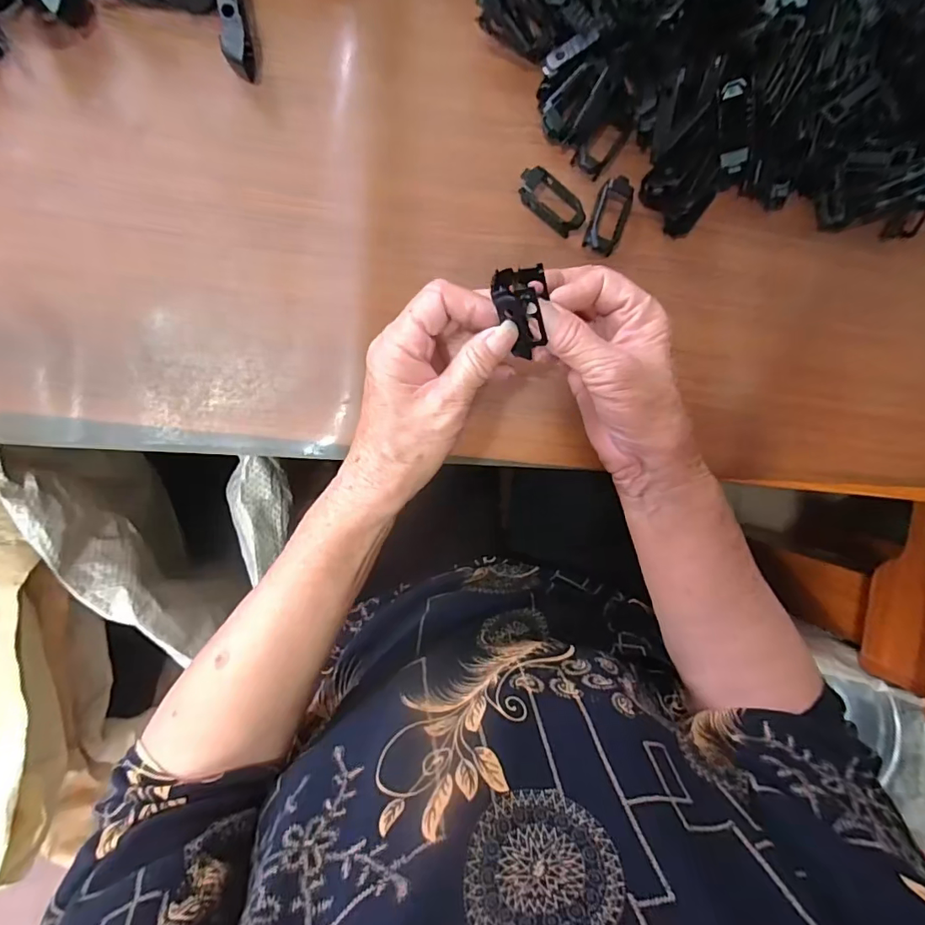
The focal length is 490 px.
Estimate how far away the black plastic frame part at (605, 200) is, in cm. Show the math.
Endpoints: (623, 175), (597, 253)
True span ≈ 5.8 cm
Apparent span = √((623 - 597)² + (253 - 175)²) = 82 px
Depth = focal length × true span / apparent span = 490 × 5.8 / 82 = 34.7 cm
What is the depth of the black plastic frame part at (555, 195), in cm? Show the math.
Endpoints: (521, 175), (580, 227)
True span ≈ 5.5 cm
Apparent span = √((580 - 521)² + (227 - 175)²) = 79 px
Depth = focal length × true span / apparent span = 490 × 5.5 / 79 = 34.1 cm
